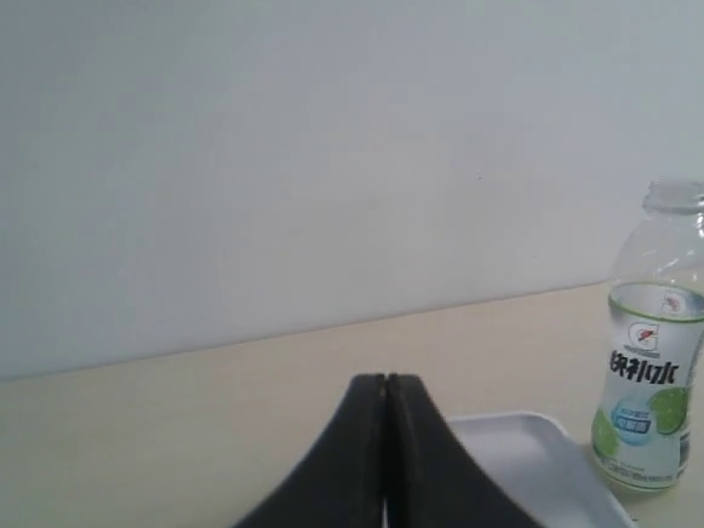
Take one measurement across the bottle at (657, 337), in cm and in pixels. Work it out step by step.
Actual span ≈ 22.5 cm
Opposite edges: (639, 488), (677, 181)
Span in the image = √((677 - 639)² + (488 - 181)²) = 309 px
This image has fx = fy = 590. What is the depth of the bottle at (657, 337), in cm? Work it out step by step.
Distance = focal length · actual span / span in the image = 590 · 22.5 / 309 = 43.0 cm
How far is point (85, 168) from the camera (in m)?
0.575
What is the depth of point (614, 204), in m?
0.794
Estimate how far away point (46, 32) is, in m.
0.522
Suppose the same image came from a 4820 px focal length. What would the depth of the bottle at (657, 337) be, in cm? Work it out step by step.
Distance = focal length · actual span / span in the image = 4820 · 22.5 / 309 = 351.0 cm
